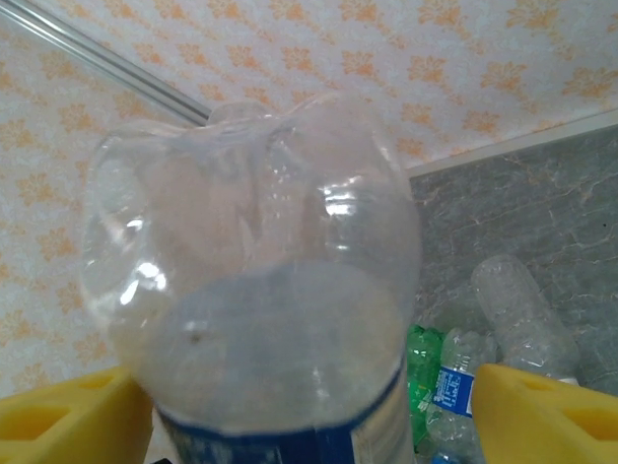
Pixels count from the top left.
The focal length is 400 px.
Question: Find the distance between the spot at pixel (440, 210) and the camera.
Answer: It's 62.1 cm away.

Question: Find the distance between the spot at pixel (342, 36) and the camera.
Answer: It's 51.4 cm away.

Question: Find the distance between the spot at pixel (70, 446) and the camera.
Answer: It's 6.2 cm away.

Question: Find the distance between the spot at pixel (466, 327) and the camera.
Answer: It's 49.8 cm away.

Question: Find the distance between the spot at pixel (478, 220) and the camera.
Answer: It's 55.2 cm away.

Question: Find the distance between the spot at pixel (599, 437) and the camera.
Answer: It's 7.0 cm away.

